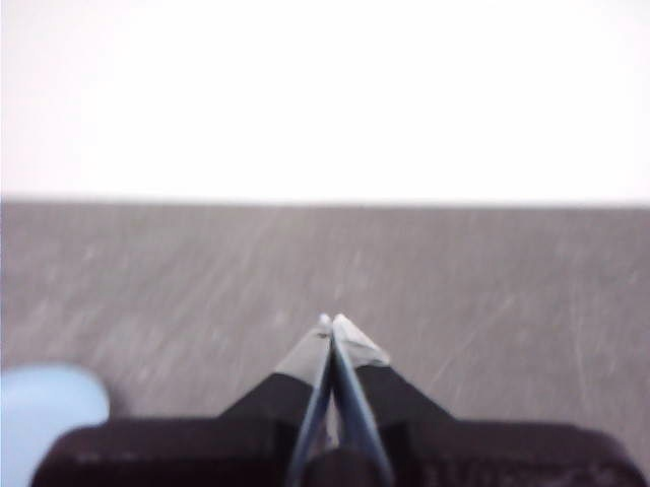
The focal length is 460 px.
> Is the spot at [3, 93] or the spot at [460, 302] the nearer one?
the spot at [460, 302]
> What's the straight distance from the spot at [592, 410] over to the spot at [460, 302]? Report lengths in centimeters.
18.2 cm
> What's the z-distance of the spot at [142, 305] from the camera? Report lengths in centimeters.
58.7 cm
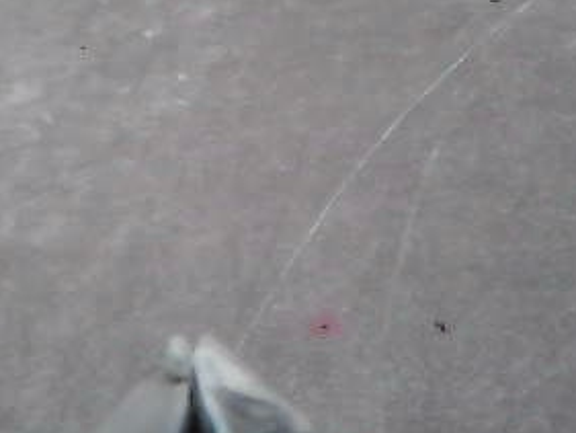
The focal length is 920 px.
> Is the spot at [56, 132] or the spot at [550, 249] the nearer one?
the spot at [550, 249]
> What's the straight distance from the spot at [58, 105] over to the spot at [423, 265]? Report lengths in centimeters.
21.9 cm
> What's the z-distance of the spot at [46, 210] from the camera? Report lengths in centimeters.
38.2 cm
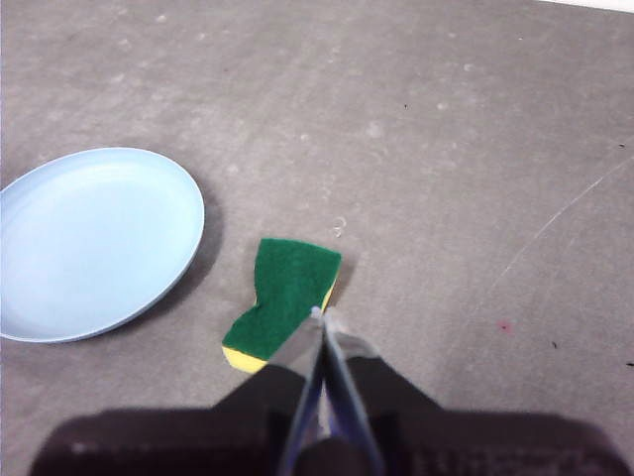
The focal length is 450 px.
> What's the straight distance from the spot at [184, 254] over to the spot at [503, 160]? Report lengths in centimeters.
32.0 cm
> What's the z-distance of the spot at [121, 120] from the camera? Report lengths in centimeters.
49.8 cm
